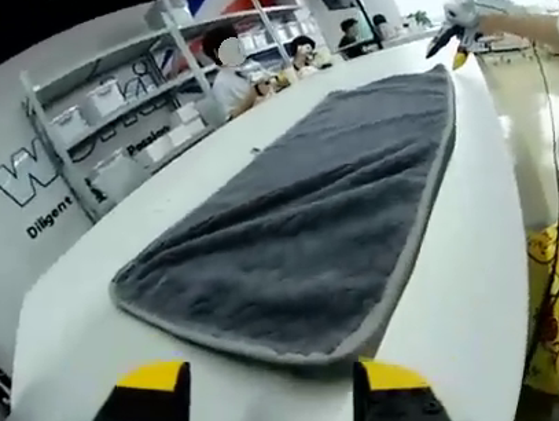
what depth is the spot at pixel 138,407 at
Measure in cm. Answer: approximately 6.7cm
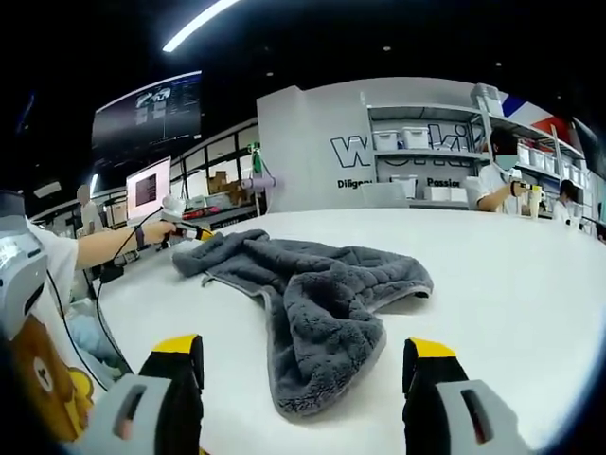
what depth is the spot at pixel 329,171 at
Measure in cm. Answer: approximately 273.7cm
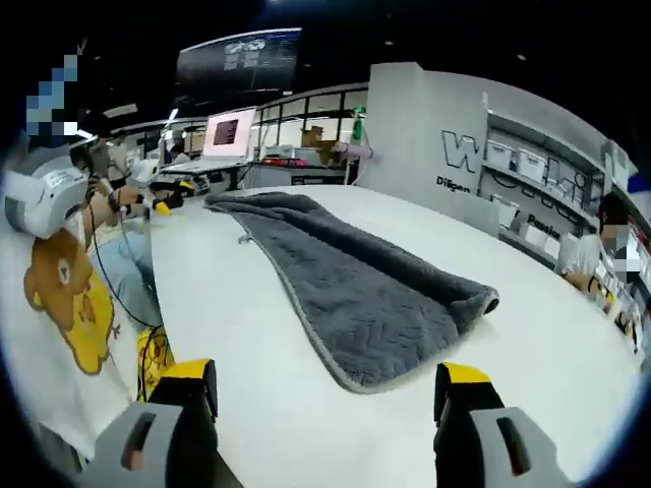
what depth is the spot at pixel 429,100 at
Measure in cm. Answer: approximately 193.8cm
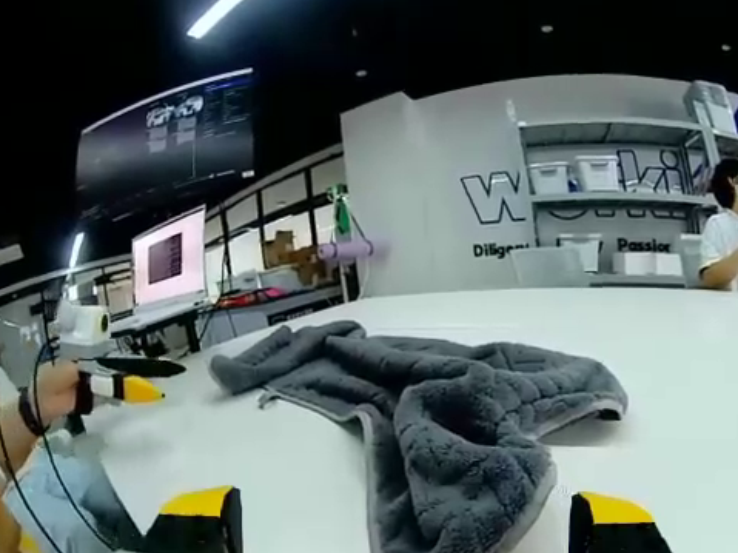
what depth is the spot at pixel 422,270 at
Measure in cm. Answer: approximately 294.4cm
